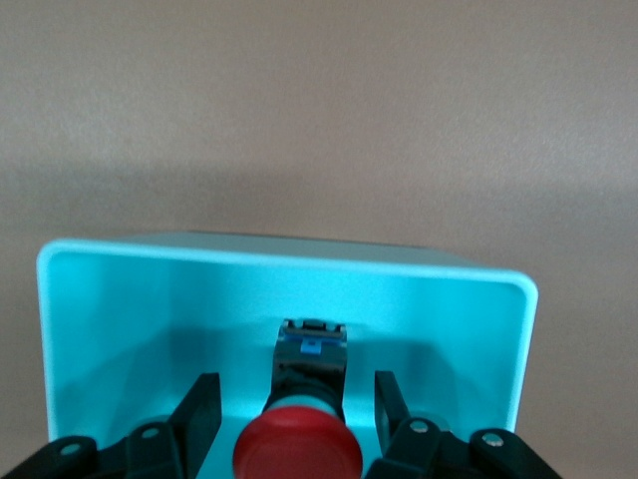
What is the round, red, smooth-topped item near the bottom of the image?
A red push button
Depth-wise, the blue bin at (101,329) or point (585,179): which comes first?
the blue bin at (101,329)
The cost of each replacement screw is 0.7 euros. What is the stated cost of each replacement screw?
0.7 euros
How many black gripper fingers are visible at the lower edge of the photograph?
Two black gripper fingers are visible.
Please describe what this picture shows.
A robot gripper with two black fingers is positioned over a light blue container holding a red round-topped button with a black component behind it, against a plain greyish-brown surface.
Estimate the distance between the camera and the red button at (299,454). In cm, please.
about 10.8 cm
